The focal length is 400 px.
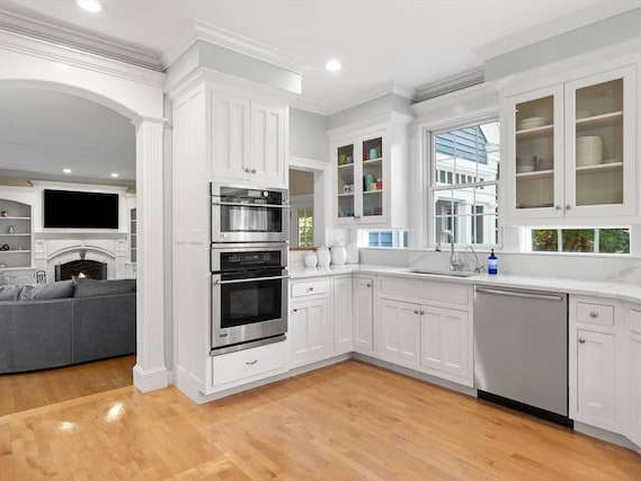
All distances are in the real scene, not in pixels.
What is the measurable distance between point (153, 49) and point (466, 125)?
2.90m

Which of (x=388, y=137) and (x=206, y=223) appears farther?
(x=388, y=137)

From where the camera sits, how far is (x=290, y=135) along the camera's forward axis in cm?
433

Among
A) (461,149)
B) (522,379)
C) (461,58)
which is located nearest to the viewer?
(522,379)

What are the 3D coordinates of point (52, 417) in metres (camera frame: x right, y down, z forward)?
(-1.90, 1.25, 2.77)

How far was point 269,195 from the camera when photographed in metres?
3.30

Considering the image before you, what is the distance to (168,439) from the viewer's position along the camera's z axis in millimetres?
2500

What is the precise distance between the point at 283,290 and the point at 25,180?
7.42 meters

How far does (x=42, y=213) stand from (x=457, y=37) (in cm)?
855

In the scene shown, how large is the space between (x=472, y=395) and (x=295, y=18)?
3117mm

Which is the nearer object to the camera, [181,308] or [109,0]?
[109,0]

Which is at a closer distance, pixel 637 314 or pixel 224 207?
pixel 637 314

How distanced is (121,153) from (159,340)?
4413mm

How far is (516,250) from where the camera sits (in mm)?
3509

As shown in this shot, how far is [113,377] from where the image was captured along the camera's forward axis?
142 inches

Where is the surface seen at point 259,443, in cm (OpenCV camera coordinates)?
(-38, 126, 248)

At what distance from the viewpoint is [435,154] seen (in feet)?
14.0

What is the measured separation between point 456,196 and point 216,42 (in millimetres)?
2619

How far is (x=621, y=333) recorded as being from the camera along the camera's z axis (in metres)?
2.47

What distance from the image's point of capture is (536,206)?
3.08 metres

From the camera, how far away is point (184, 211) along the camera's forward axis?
10.6 ft

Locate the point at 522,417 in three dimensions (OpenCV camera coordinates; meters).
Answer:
(1.40, 1.23, 2.85)

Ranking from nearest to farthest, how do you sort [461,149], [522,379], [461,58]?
[522,379]
[461,58]
[461,149]
